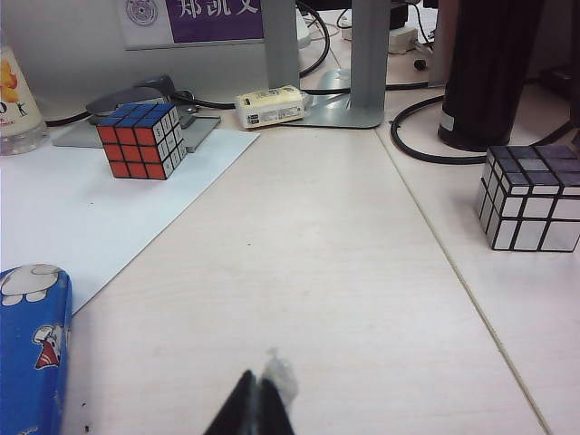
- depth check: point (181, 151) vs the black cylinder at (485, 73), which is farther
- Point (181, 151).
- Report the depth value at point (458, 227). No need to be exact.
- 327 mm.
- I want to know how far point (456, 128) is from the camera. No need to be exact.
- 428 mm.
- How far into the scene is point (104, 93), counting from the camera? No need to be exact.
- 551 mm.
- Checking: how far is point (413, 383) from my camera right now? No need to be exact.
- 222 mm.
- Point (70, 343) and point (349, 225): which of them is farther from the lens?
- Point (349, 225).
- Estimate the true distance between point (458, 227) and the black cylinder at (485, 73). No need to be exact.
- 162 mm.
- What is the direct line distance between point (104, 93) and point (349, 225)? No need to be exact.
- 404 mm.
